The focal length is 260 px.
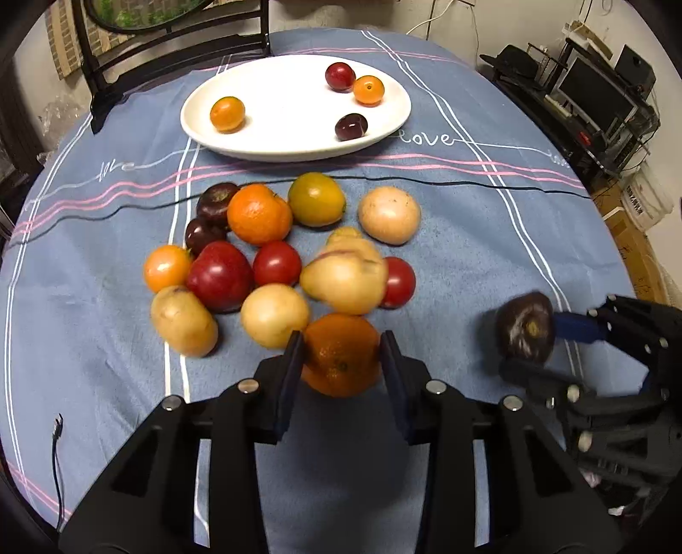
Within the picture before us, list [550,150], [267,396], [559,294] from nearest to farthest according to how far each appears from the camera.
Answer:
[267,396], [559,294], [550,150]

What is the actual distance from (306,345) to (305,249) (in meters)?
0.08

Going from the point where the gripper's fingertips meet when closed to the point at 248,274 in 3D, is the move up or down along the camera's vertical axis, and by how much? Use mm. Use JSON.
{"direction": "up", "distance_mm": 32}

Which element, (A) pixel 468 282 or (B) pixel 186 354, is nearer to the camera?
(B) pixel 186 354

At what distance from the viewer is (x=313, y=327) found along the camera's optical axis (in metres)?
0.13

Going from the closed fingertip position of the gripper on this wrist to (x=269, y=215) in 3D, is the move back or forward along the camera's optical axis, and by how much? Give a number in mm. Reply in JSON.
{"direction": "forward", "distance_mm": 24}

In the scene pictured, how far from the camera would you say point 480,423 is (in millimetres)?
64

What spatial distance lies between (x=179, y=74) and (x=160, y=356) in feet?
1.62

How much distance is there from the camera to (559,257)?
0.20m

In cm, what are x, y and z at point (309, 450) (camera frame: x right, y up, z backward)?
(-1.8, -10.3, -12.4)

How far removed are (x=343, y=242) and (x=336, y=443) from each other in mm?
121

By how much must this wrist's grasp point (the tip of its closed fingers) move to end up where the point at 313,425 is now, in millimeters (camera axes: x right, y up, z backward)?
(-15, -54, -1)

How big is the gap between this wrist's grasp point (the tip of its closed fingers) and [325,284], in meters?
0.03

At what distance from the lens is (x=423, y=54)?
374 mm

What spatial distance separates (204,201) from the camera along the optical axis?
0.17 meters

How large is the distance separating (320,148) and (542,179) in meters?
0.28

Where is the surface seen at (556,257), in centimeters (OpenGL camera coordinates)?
(21.8, 1.3, -19.8)

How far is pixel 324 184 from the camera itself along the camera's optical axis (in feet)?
0.56

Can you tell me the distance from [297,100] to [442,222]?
221mm

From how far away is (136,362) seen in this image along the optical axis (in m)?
0.13

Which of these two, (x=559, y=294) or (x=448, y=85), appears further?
(x=448, y=85)

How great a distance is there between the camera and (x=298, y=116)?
24.6 centimetres

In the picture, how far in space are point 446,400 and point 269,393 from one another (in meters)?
0.06

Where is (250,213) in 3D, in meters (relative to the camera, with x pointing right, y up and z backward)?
(-0.055, 0.035, -0.152)

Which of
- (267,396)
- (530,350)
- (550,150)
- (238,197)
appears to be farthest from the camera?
(550,150)

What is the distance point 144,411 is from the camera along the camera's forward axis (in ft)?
0.39

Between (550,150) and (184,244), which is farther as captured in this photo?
(550,150)
